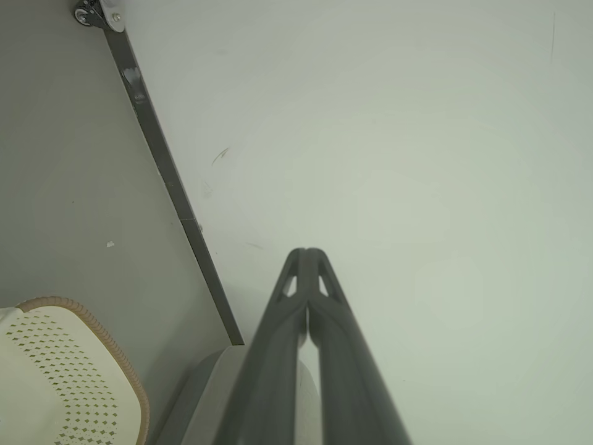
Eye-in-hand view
Less than 80 cm from the camera: is that where the surface at (21, 60) is?
A: No
B: Yes
B
Quick check: how far is the surface at (206, 259) from the surface at (520, 170)?
A: 146.0 cm
B: 433.0 cm
C: 84.7 cm
D: 251.4 cm
C
Where along the depth axis is the surface at (539, 303), counting from the camera?
A: 39.1 cm
B: 75.6 cm
B
what depth is the surface at (517, 217) at
A: 31.3 cm
B: 66.7 cm
B
Could you work out the distance between the surface at (539, 303) and the surface at (517, 217)?
A: 28.7 cm
B: 42.3 cm
A
